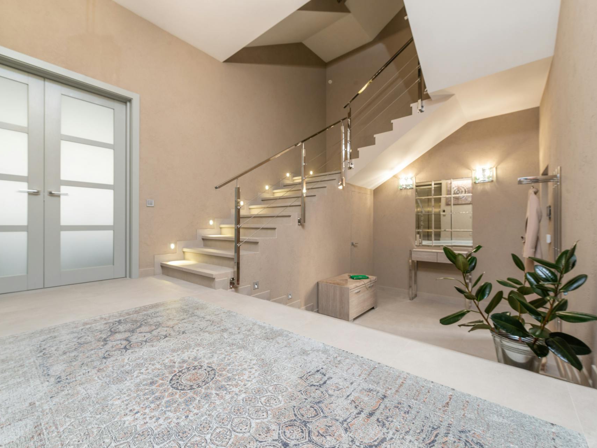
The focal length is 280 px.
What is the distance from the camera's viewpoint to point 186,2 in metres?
3.41

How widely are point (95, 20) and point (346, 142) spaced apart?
12.2 ft

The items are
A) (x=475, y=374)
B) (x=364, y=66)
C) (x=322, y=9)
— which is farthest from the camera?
(x=364, y=66)

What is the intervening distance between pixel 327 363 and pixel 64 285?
10.8 ft

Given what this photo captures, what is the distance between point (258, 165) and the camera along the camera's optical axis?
358cm

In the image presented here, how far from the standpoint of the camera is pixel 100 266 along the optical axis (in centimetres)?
343

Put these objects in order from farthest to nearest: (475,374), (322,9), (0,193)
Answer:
(322,9), (0,193), (475,374)

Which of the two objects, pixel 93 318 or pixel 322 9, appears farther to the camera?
pixel 322 9

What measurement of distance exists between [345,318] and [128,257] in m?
2.97

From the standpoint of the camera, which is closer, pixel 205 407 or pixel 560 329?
pixel 205 407

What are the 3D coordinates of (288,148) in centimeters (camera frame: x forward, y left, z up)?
(386, 13, 103)

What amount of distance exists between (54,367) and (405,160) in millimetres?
5058

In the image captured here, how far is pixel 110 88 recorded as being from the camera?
11.1 ft

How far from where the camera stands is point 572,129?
1.88m

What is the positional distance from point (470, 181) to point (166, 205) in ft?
15.7

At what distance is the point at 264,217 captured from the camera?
4279 mm

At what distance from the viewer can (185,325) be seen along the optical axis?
75.4 inches

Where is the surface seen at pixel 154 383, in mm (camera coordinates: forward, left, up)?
(1216, 620, -686)

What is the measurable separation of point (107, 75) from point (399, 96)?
189 inches

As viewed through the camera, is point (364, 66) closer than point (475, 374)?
No

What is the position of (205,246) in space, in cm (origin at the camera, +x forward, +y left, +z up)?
(430, 142, -34)

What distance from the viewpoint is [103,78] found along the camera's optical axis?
336 centimetres

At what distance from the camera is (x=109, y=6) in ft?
11.1
